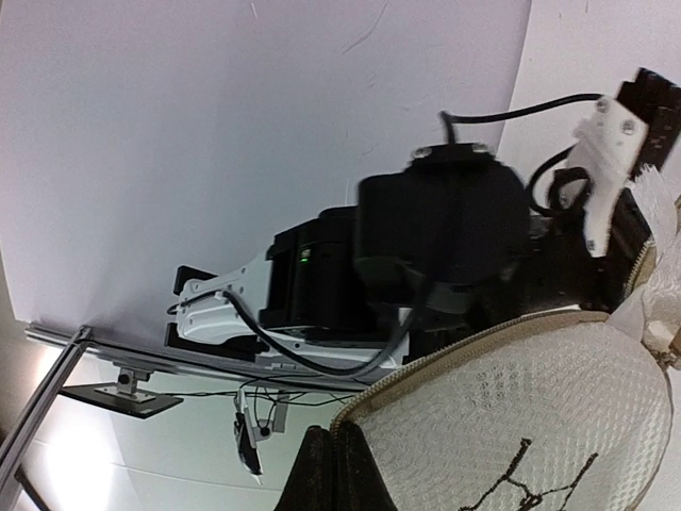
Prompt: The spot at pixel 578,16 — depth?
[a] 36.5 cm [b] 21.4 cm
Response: [a]

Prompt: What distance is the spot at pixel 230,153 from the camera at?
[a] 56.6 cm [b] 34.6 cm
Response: [a]

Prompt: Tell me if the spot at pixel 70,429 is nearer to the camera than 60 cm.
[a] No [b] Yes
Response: [a]

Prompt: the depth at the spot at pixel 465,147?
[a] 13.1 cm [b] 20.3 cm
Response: [a]

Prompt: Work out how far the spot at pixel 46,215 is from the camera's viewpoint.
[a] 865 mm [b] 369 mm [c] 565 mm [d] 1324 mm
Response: [c]

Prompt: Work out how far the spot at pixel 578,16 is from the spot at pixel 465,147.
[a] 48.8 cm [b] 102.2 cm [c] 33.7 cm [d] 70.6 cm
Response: [a]

